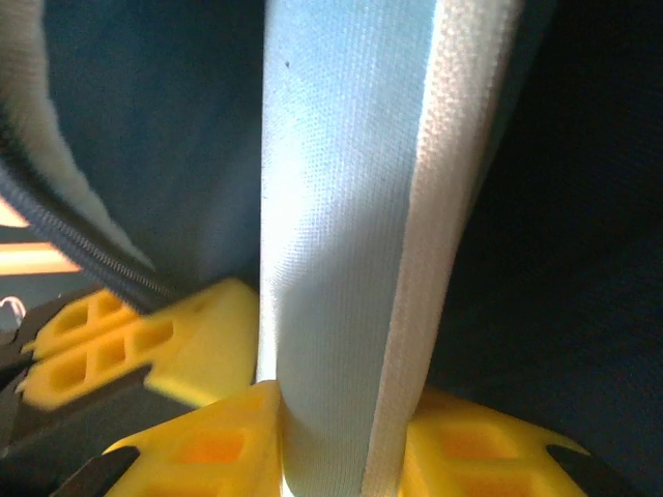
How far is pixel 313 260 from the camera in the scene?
0.064 metres

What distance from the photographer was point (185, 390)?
105 millimetres

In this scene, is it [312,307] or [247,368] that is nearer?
[312,307]

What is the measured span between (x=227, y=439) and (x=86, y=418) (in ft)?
0.173

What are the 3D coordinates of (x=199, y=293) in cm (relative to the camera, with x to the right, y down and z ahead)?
(-4.0, 1.2, 12.4)

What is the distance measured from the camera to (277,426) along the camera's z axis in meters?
0.074

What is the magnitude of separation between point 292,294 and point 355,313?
13mm

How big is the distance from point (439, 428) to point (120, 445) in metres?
0.052

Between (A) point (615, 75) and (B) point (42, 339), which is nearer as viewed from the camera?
(A) point (615, 75)

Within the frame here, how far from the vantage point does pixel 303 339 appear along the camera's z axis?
2.77 inches

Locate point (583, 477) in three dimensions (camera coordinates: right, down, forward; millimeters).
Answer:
(34, 30, 54)

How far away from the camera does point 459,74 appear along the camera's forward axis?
1.97 inches

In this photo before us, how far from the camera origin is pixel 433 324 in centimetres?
6.4

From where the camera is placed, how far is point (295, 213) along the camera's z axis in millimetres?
65

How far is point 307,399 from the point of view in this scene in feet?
0.239

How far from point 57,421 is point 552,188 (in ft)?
0.413

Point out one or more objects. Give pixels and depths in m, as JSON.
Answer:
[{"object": "book", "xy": [342, 207], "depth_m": 0.059}]

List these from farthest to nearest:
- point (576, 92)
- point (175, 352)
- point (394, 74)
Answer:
point (175, 352)
point (576, 92)
point (394, 74)
